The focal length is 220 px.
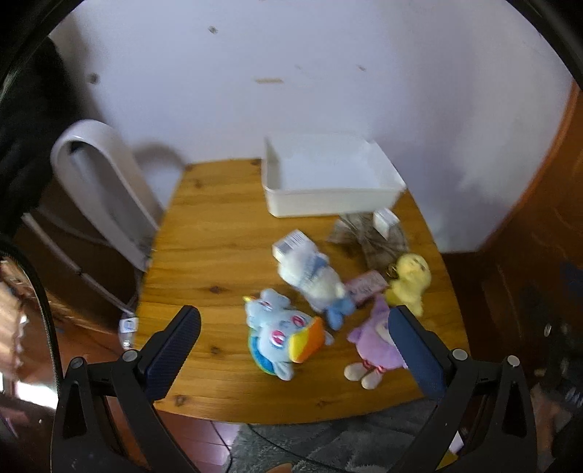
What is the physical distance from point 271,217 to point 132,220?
694 mm

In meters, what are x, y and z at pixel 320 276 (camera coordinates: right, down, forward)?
(0.045, 0.053, 0.339)

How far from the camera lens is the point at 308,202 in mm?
472

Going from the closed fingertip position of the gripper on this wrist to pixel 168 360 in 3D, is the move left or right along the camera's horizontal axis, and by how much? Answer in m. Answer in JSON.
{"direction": "left", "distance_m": 0.050}

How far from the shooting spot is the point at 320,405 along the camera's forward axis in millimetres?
275

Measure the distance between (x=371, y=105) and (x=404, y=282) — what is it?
0.478 metres

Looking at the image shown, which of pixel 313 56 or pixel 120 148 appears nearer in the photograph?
pixel 120 148

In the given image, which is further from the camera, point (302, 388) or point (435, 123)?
point (435, 123)

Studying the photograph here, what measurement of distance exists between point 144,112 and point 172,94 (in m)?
0.104

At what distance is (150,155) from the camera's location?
22.18 inches

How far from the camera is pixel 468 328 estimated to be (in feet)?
3.233

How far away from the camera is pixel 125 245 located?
650 millimetres

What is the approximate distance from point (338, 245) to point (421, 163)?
524 millimetres

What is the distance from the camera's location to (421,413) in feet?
0.822

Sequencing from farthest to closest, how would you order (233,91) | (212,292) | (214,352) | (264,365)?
(233,91)
(212,292)
(214,352)
(264,365)

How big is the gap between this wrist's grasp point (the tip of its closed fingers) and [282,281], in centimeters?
27.6

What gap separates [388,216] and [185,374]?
1.552 feet

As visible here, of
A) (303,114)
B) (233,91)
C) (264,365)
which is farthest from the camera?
(303,114)

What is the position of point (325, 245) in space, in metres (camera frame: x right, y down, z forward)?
(0.070, 0.007, 0.454)

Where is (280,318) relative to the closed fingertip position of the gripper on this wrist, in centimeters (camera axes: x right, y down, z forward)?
(-1.5, 7.0, 16.6)

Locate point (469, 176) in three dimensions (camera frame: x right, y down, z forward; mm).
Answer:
(774, -289, 712)

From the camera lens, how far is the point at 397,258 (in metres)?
0.428

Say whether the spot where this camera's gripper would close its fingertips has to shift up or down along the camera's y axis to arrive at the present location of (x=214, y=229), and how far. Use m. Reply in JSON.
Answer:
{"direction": "up", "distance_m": 0.062}

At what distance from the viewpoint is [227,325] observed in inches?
13.80

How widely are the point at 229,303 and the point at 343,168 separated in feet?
1.571

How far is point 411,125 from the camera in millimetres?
555

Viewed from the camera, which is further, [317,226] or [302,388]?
[317,226]
